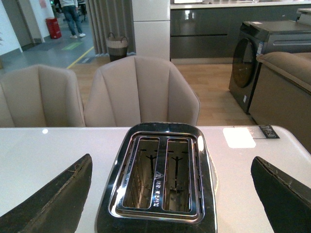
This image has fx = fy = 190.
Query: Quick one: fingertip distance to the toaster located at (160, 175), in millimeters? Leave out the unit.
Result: 189
